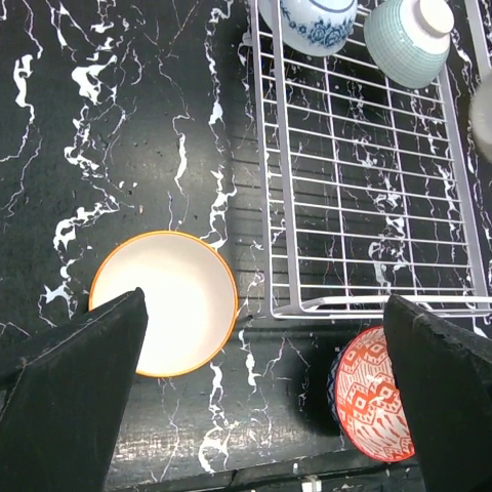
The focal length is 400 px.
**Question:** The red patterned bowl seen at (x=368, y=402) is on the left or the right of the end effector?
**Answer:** right

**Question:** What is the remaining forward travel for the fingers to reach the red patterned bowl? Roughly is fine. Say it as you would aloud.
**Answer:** six centimetres

